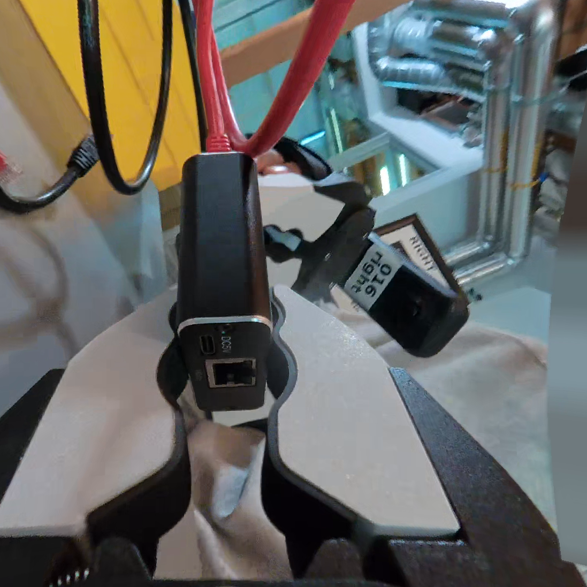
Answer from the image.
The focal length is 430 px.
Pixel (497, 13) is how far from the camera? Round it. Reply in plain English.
The distance from the camera to pixel (497, 13) is 100 in.

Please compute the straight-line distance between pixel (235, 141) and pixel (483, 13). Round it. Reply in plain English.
The distance of pixel (235, 141) from pixel (483, 13) is about 120 in.

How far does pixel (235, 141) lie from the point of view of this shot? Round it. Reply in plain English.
Pixel (235, 141) appears at a camera distance of 6 in.

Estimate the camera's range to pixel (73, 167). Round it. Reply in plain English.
The range from the camera to pixel (73, 167) is 8 in.

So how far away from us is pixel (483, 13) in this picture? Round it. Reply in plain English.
The estimated depth of pixel (483, 13) from the camera is 103 in.

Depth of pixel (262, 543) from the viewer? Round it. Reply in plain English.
The camera sees pixel (262, 543) at a depth of 10 in.

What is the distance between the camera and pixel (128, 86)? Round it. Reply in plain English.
The camera sees pixel (128, 86) at a depth of 13 in.

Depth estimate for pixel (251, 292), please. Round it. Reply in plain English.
The photo places pixel (251, 292) at a depth of 4 in.

